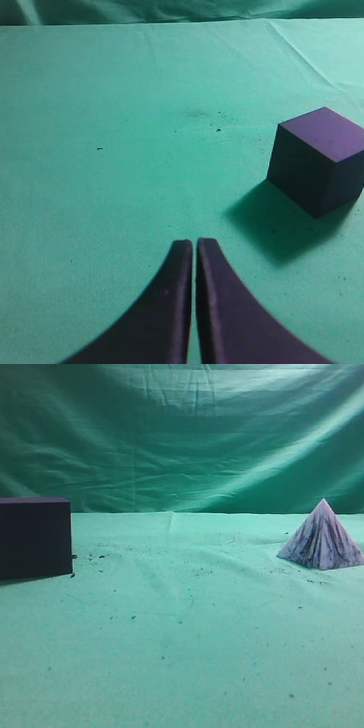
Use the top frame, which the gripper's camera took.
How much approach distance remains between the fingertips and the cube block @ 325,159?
0.160 m.
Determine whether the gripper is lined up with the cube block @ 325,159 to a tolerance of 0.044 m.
No.
